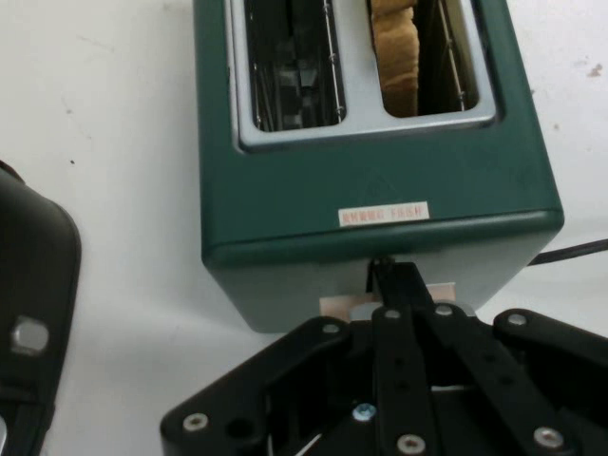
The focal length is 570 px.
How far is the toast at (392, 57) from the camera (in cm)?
20.4
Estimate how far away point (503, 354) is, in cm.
12.0
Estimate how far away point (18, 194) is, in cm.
30.1
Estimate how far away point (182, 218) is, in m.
0.37
